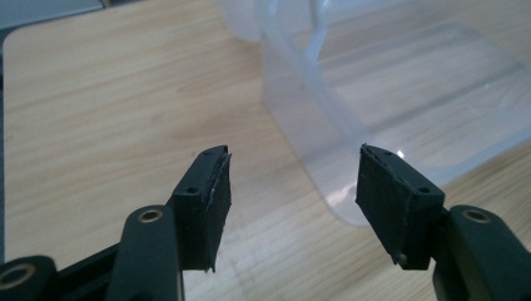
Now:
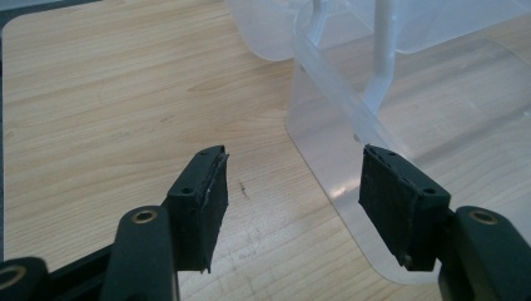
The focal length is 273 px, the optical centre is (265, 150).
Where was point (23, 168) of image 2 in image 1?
[22, 167]
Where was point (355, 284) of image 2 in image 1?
[336, 264]
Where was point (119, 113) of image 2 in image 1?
[112, 114]
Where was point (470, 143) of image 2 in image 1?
[448, 129]
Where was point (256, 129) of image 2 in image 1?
[241, 124]
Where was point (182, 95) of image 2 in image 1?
[171, 95]
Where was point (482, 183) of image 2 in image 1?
[460, 166]
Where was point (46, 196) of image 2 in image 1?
[44, 192]
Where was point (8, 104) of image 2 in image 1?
[8, 110]
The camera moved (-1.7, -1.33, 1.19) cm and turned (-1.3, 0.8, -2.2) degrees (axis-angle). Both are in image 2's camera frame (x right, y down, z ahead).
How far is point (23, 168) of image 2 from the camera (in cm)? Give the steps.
Match in image 1: (22, 167)
Lens distortion: small
With the camera's turn undone = (22, 167) rotated by (1.3, -0.8, 2.2) degrees = (15, 151)
Disparity in y = 151 - 168 = -17 px
Pixels from centre = 151 - 150 = 1 px
Depth = (focal length × move down - pixels from centre × move ahead) / disparity = (273 × (-1.33) - 1 × 1.19) / (-17) = (-363.09 - 1.19) / (-17) = -364.28 / (-17) = 21.4 cm
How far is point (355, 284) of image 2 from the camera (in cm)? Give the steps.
Match in image 1: (336, 264)
Lens distortion: small
With the camera's turn undone = (336, 264) rotated by (1.3, -0.8, 2.2) degrees = (327, 259)
Disparity in x = 327 - 355 = -28 px
Pixels from centre = 327 - 265 = 62 px
Depth = (focal length × move right - pixels from centre × move ahead) / disparity = (273 × (-1.7) - 62 × 1.19) / (-28) = (-464.1 - 73.78) / (-28) = -537.88 / (-28) = 19.2 cm
